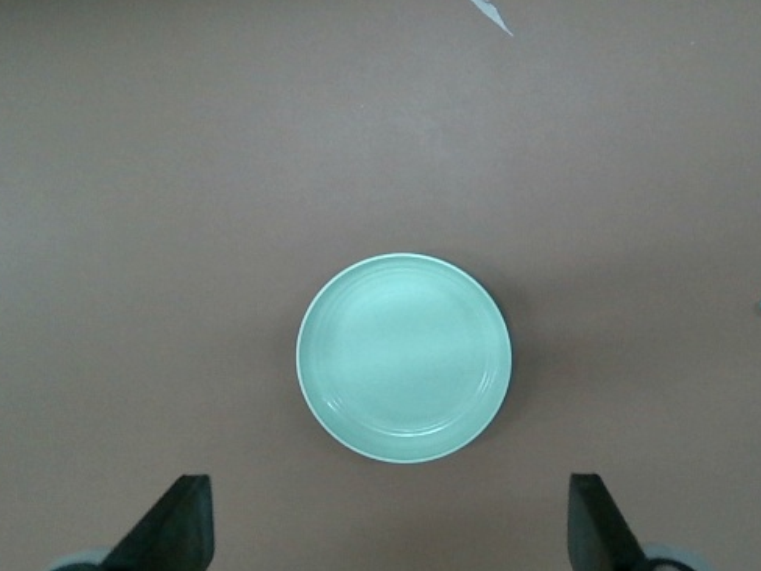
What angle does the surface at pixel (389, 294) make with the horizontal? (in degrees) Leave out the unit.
2
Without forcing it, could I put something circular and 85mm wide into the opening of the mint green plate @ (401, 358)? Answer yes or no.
Yes
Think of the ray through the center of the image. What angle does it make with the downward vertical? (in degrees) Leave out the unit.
11
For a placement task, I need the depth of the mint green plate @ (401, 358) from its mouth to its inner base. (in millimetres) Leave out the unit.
19
